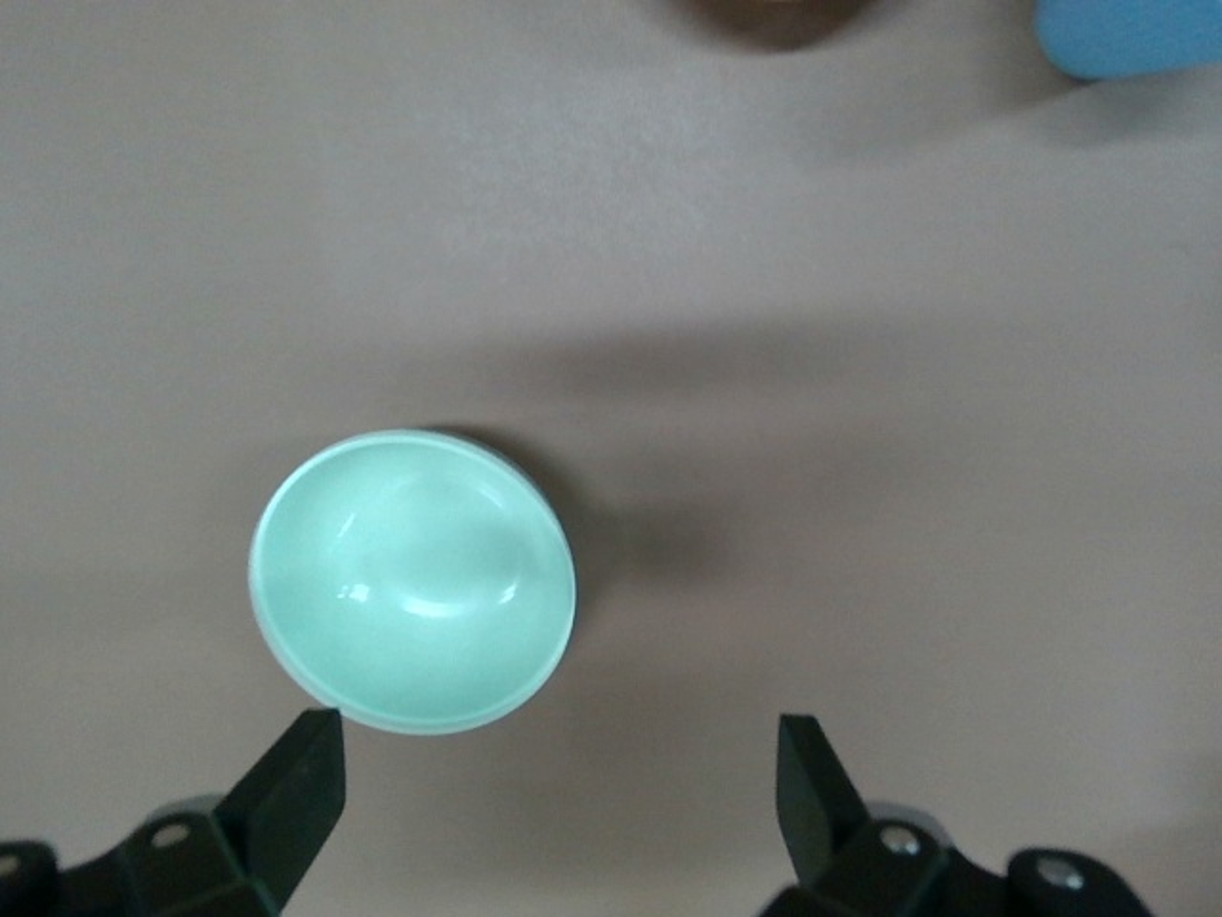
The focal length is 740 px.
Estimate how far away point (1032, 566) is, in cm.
35.6
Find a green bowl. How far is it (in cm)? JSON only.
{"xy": [413, 583], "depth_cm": 35.8}
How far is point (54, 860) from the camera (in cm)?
11.6
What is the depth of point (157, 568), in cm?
36.3
